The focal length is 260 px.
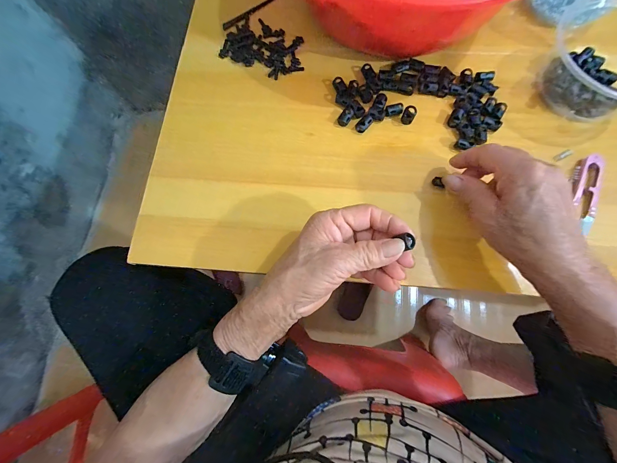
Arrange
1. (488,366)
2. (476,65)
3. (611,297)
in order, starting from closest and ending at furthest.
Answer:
(611,297) < (476,65) < (488,366)

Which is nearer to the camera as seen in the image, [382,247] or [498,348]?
[382,247]

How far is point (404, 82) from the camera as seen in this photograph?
0.320 metres

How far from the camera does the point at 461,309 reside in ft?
2.465

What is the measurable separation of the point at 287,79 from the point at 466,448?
44.4 cm

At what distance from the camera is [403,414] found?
0.889 feet

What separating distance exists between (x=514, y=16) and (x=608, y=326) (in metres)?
0.374

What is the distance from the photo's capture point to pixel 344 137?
1.008 ft

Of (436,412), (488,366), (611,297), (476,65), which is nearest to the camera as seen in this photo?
(611,297)

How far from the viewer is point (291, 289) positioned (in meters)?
0.204

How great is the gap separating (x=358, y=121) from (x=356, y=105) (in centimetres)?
1.9

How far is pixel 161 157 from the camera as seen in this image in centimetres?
31.4

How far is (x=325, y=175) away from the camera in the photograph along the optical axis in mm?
295

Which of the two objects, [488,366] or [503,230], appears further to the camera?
[488,366]

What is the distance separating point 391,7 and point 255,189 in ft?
0.761

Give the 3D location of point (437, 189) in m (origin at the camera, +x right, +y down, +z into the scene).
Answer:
(0.143, -0.046, 0.291)

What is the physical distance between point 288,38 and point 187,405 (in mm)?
431

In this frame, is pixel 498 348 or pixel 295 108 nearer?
pixel 295 108

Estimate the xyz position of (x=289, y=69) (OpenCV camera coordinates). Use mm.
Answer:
(-24, -207, 336)

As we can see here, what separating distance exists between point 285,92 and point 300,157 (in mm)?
98

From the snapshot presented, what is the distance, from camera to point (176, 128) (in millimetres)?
316

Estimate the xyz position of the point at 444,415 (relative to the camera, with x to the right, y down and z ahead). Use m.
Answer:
(0.148, 0.201, 0.288)

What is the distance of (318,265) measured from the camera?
7.94 inches
